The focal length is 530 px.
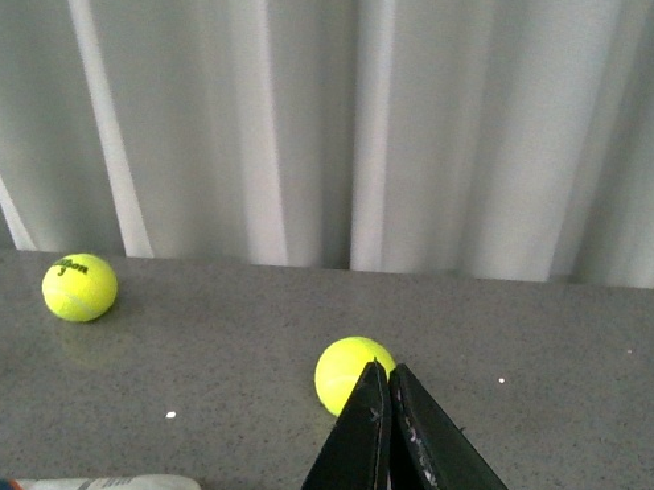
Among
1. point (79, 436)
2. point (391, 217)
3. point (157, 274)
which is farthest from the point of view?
point (157, 274)

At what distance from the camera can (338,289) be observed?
23.74 inches

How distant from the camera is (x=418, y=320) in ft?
1.812

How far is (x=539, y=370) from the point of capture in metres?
0.485

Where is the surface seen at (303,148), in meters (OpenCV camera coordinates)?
(-0.025, -0.103, 0.566)

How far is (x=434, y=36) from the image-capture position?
0.491 m

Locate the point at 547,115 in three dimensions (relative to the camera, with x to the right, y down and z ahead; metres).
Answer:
(0.215, -0.126, 0.513)

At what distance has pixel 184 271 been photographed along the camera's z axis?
0.638m

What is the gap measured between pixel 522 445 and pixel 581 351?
0.147 metres

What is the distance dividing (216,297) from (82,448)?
217 mm

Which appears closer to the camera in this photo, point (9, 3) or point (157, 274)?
point (9, 3)

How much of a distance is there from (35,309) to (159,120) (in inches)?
9.70

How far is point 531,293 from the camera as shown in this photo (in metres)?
0.595

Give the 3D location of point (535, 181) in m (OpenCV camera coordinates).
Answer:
(0.219, -0.067, 0.552)

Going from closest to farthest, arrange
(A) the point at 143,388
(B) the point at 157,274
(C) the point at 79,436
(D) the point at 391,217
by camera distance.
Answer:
(C) the point at 79,436 < (A) the point at 143,388 < (D) the point at 391,217 < (B) the point at 157,274

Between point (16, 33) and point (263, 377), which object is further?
point (16, 33)

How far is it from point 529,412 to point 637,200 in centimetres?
29.1

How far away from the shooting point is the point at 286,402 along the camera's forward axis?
1.478 ft

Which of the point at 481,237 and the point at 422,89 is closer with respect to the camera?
the point at 422,89

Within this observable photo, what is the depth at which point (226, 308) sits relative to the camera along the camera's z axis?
22.51 inches

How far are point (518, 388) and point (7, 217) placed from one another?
24.01 inches

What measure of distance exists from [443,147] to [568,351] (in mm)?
243

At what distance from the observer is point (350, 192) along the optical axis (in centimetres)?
61.5
